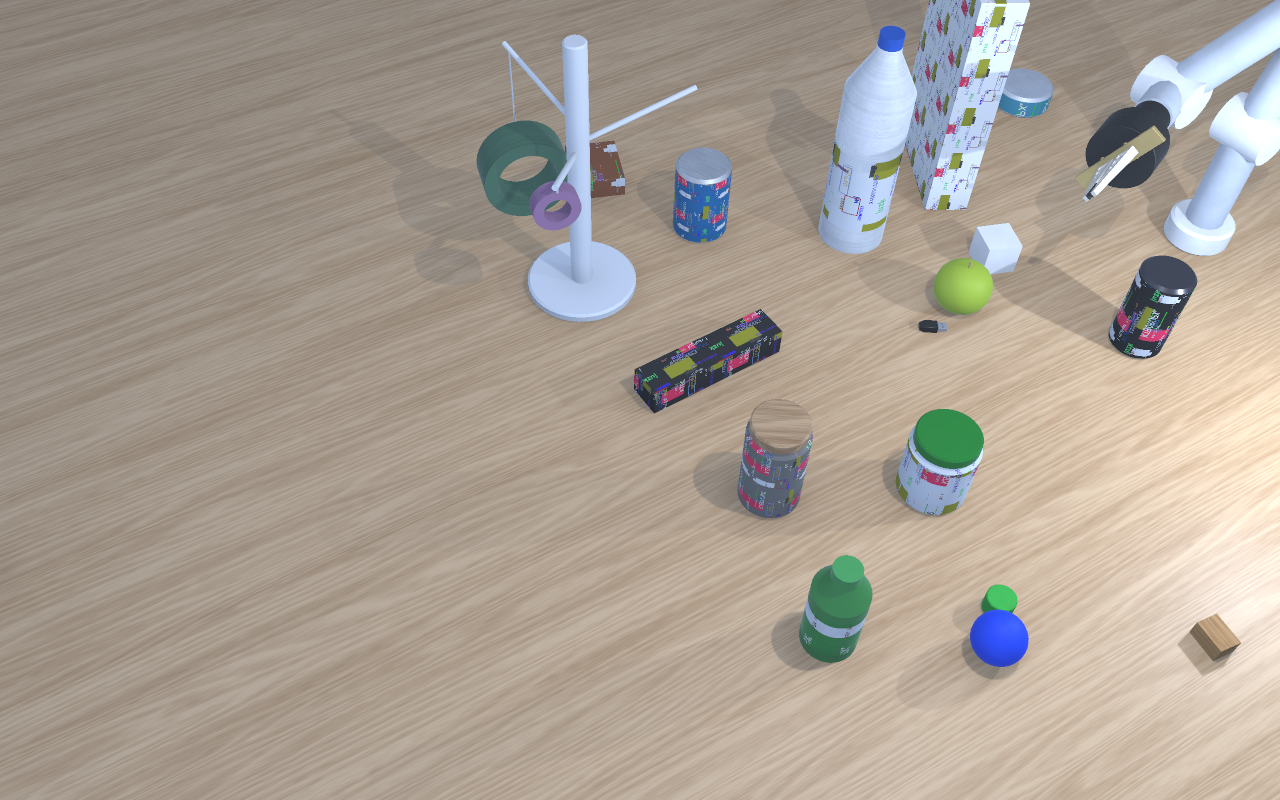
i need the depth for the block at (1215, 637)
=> About 1.172 m.
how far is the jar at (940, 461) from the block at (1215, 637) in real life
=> About 0.326 m.
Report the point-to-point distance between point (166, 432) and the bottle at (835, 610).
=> About 0.797 m.
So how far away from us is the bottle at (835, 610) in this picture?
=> About 1.096 m.
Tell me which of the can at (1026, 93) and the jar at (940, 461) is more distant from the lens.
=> The can.
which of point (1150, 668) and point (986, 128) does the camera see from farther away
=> Point (986, 128).
